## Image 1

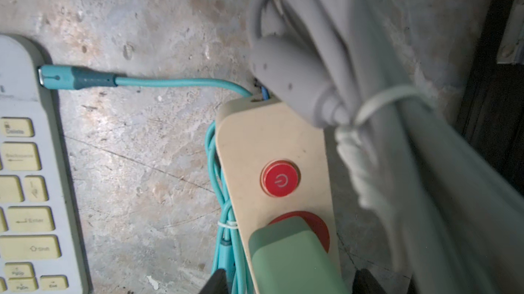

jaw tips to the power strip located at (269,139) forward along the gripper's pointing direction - 32 millimetres
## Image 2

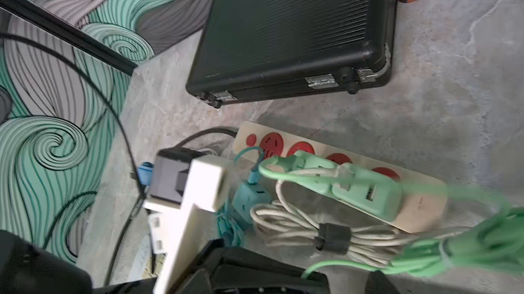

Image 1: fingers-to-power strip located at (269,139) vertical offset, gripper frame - 43 millimetres up
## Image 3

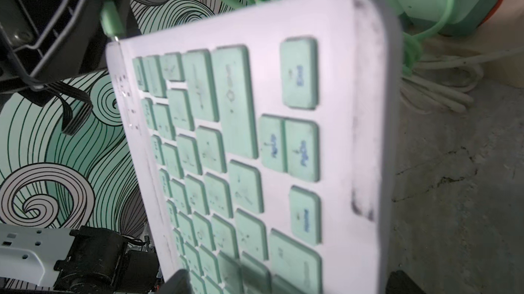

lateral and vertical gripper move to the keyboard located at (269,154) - 4 millimetres left, 56 millimetres up
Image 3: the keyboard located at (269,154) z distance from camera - 66 millimetres
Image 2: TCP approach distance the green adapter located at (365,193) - 79 millimetres
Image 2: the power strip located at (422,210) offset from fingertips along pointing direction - 91 millimetres
